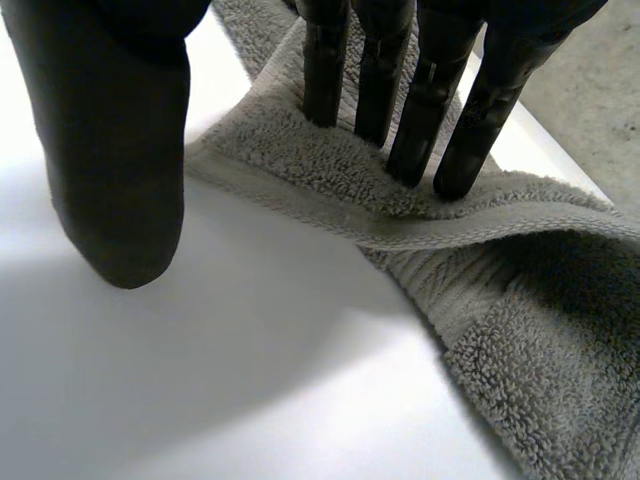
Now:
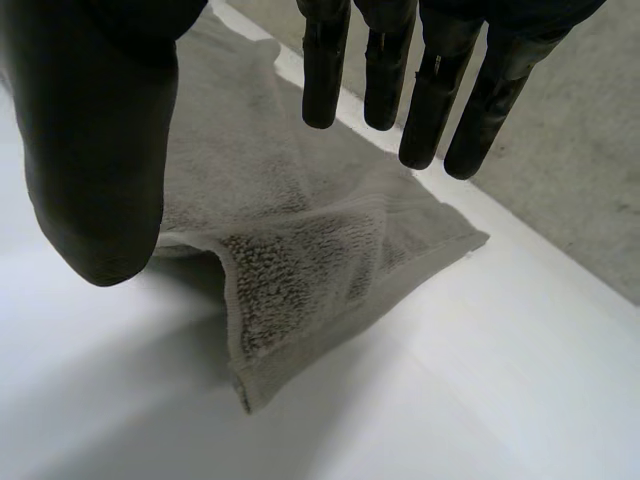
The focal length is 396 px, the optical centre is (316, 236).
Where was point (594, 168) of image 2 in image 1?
out of view
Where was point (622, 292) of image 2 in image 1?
out of view
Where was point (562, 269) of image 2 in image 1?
out of view
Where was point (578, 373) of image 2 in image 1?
out of view
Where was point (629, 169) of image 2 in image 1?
out of view
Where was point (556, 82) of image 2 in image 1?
out of view
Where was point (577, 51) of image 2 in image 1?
out of view
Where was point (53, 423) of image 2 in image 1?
out of view
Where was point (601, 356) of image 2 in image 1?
out of view
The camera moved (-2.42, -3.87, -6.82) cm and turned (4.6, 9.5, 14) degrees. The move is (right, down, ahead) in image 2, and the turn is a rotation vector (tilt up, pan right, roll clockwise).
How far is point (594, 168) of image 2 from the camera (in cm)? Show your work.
Match in image 1: out of view, so can't triangulate
Estimated depth ≈ 60.9 cm
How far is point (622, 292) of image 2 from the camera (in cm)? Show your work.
Match in image 1: out of view, so can't triangulate
Estimated depth ≈ 61.6 cm
